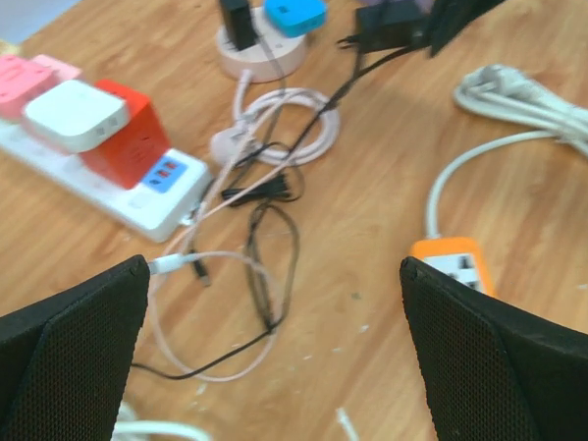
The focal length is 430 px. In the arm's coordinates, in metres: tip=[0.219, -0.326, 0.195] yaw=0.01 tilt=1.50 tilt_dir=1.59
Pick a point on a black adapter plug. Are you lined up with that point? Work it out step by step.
Black adapter plug: pixel (234, 3)
Where the gripper would land if lowered vertically: (305, 387)
Offset right in the image ~ -0.056 m
Offset up in the image ~ 0.342 m
Image right, in the arm's axes = (cos(yaw), sin(yaw)) = (cos(0.01), sin(0.01)) = (1.000, 0.010)
Image up, in the arm's axes = (-sin(yaw), cos(yaw)) = (-0.010, 1.000)
Move = offset right * image right + offset up * image up = -0.056 * (1.000, 0.010) + 0.342 * (-0.010, 1.000) = (-0.059, 0.341) m
Goal = tip + move = (0.219, -0.326) + (-0.059, 0.341) = (0.160, 0.015) m
Length of the move = sqrt((-0.059)**2 + 0.341**2) = 0.346 m
Lined up (within 0.02 m)? 0.346 >= 0.02, so no
